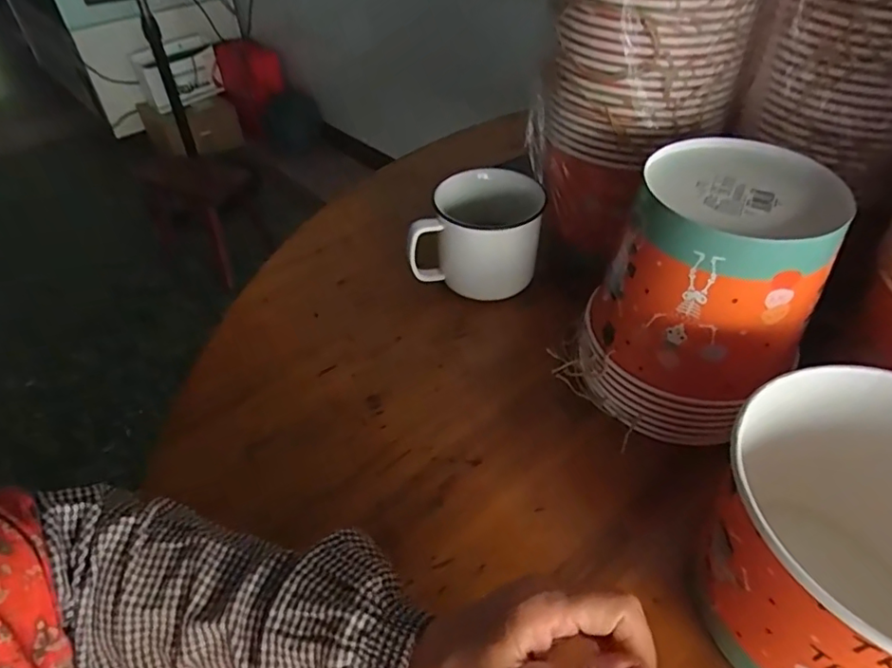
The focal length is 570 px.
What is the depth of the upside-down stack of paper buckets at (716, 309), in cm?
42.5
